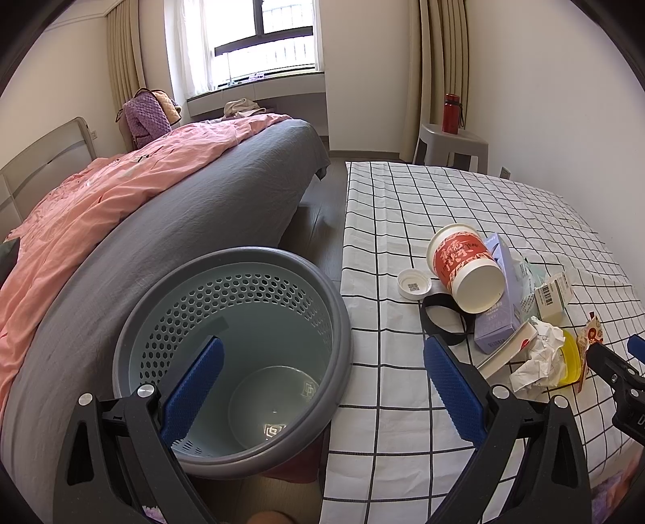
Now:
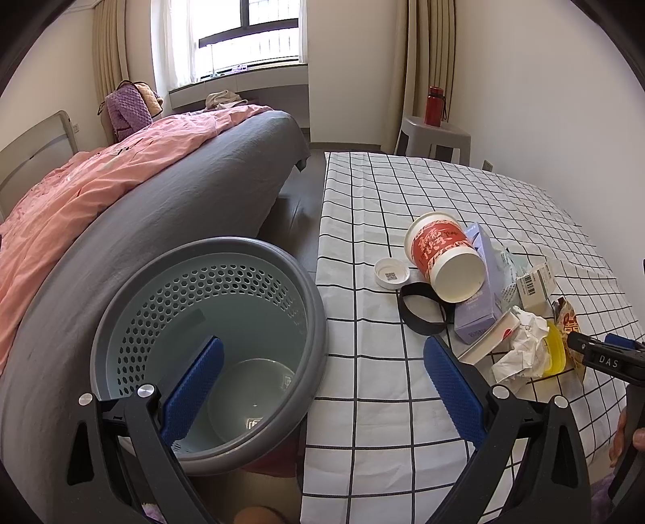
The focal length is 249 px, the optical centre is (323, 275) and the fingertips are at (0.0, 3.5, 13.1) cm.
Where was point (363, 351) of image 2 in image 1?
[387, 360]
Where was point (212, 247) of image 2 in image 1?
[236, 257]
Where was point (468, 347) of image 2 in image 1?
[487, 357]
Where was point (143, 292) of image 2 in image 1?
[167, 299]
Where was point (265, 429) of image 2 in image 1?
[289, 436]
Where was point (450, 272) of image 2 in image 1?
[471, 284]
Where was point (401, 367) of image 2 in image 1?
[423, 376]
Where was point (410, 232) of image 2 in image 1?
[433, 243]
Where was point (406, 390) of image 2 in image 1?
[427, 399]
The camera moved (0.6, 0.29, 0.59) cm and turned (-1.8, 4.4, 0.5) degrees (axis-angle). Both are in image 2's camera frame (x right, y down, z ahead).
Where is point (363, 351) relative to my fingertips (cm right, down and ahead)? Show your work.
In image 1: (387, 360)
Lens distortion: small
Without the rotation = (387, 360) rotated by (1.8, -4.4, -0.5) degrees = (367, 350)
Disparity in x = 367 - 363 = 4 px, too small to triangulate
Depth ≈ 20.4 cm
Right of the camera ≈ 3.4 cm
Down from the camera ≈ 6.5 cm
From the fingertips = (right, down, depth) - fingertips = (3.4, 6.5, 20.4) - (0.0, 3.5, 13.1) = (3.4, 3.0, 7.3) cm
Is that point where the fingertips would close? no
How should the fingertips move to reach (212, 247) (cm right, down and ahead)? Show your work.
In image 1: (236, 257)
Lens distortion: small
Without the rotation = (236, 257) rotated by (1.8, -4.4, -0.5) degrees = (213, 249)
Disparity in y = 249 - 247 = 2 px, too small to triangulate
Depth ≈ 29.0 cm
Right of the camera ≈ -14.1 cm
Down from the camera ≈ -3.5 cm
From the fingertips = (right, down, depth) - fingertips = (-14.1, -3.5, 29.0) - (0.0, 3.5, 13.1) = (-14.1, -7.0, 15.9) cm
Is that point where the fingertips would close? no
